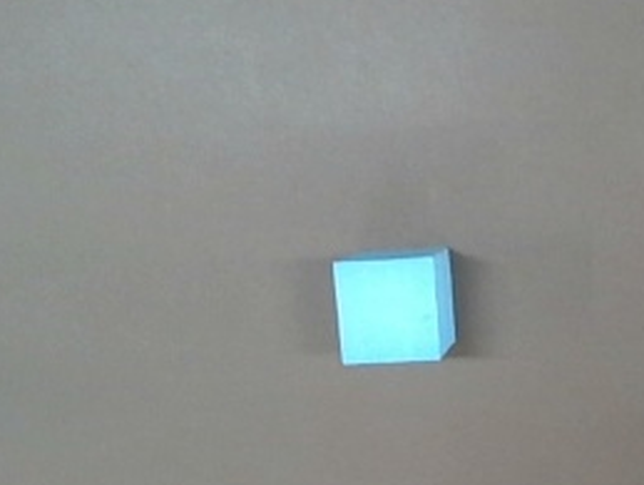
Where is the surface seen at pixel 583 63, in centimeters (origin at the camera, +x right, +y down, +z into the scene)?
(15.8, -10.9, 57.8)

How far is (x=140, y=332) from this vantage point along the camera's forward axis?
67.3 cm

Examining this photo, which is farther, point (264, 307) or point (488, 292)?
point (264, 307)

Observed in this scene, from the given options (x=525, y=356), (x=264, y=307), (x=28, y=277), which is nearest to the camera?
(x=525, y=356)

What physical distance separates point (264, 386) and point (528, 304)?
0.184m

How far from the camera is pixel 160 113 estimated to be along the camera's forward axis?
653 mm

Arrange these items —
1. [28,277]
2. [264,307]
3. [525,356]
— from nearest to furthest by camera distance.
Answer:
[525,356] → [264,307] → [28,277]

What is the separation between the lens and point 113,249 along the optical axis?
0.671 meters

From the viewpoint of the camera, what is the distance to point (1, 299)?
2.288ft

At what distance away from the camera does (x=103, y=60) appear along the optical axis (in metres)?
0.660

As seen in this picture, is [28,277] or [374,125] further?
[28,277]

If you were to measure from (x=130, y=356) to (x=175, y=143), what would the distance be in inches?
5.75

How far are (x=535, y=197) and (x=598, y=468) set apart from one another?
180 millimetres

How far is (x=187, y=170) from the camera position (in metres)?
0.652

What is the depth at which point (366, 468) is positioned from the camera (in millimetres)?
639

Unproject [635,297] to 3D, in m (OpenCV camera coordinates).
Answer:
(0.195, 0.033, 0.581)

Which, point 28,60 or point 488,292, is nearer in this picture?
point 488,292

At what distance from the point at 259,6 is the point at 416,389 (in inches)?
10.20

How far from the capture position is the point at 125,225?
26.28 inches

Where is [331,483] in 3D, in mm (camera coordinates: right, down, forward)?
(7, 162, 647)

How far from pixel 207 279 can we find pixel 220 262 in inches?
0.58

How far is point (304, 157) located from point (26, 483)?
0.305 metres

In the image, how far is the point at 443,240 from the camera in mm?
611
